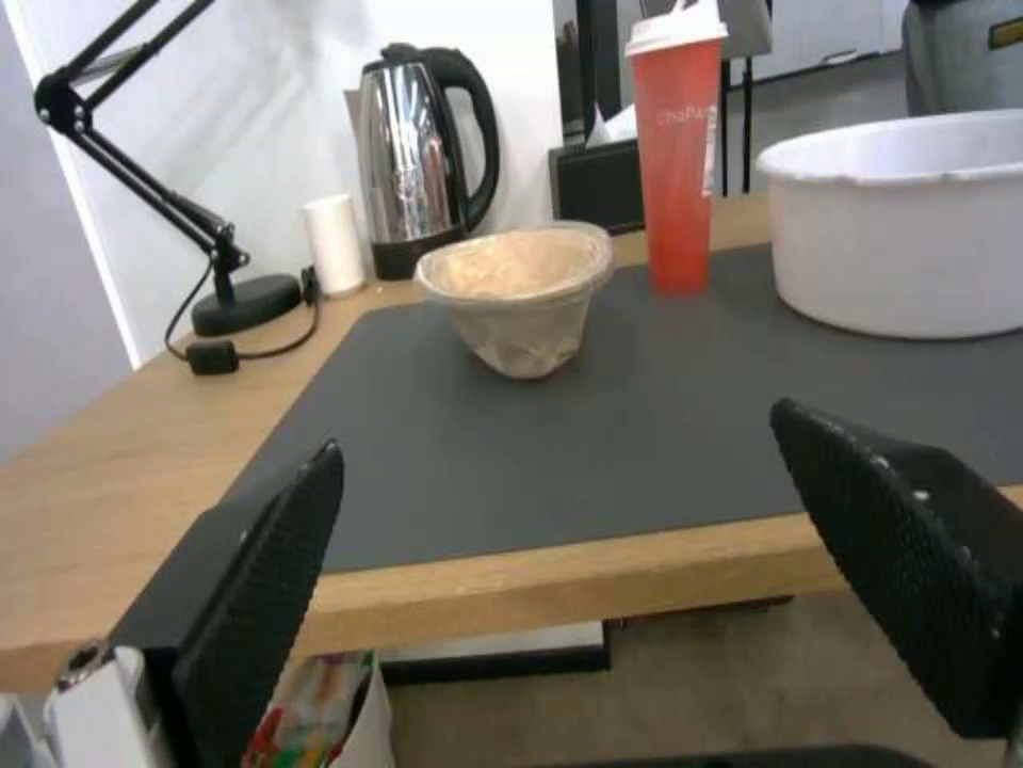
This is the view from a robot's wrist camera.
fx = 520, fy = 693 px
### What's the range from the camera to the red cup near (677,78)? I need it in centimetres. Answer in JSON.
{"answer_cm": 44.7}

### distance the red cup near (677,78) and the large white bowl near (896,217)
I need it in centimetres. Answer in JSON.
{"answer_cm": 19.4}

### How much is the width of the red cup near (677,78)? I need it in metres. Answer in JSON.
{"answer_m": 0.065}

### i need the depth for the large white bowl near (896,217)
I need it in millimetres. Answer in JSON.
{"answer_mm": 335}

